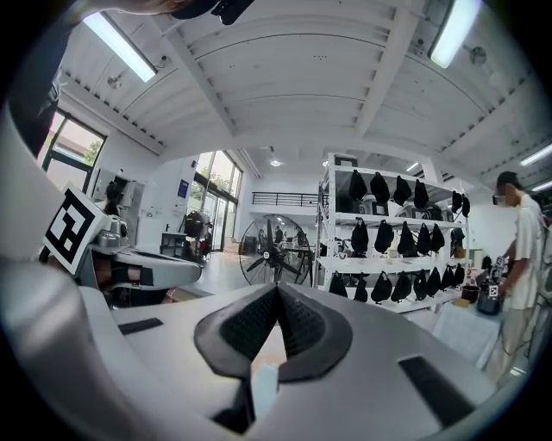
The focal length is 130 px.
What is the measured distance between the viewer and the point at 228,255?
4780 mm

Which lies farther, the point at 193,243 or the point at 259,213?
the point at 259,213

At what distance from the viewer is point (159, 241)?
2.024 meters

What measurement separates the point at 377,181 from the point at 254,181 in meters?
6.657

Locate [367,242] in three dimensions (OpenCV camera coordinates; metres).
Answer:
(0.698, 0.191, 0.894)

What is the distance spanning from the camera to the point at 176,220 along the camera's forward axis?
2.755 meters

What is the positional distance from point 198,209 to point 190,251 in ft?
4.717

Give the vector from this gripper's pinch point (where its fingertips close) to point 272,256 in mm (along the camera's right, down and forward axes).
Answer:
(-47, 303, 1077)

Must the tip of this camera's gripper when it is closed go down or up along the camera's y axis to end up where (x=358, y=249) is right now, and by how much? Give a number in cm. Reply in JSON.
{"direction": "down", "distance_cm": 19.3}

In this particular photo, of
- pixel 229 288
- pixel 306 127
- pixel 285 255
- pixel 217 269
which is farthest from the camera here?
pixel 217 269

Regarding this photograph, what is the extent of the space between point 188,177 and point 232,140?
209.3 centimetres

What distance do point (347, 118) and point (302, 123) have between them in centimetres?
67.0

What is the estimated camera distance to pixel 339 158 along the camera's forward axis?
3.758 feet

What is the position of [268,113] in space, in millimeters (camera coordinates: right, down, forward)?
(-145, -1505, 1558)

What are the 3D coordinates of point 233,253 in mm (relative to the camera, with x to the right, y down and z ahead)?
(-1885, 1473, 5113)

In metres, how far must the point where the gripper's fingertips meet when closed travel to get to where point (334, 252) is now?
0.981

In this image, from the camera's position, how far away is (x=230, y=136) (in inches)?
71.88

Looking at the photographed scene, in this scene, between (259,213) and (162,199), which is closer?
(162,199)

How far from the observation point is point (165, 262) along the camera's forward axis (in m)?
0.109

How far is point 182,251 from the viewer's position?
2790mm

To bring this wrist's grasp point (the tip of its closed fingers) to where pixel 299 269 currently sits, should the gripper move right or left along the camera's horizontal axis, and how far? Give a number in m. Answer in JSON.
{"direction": "right", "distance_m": 0.189}

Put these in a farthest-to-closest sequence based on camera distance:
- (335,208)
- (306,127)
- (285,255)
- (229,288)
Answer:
1. (229,288)
2. (306,127)
3. (285,255)
4. (335,208)

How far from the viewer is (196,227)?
2958 mm

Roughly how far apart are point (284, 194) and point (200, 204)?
413.6 cm

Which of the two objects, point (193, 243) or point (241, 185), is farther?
point (241, 185)

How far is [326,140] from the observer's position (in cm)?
167.0

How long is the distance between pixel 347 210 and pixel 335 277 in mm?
606
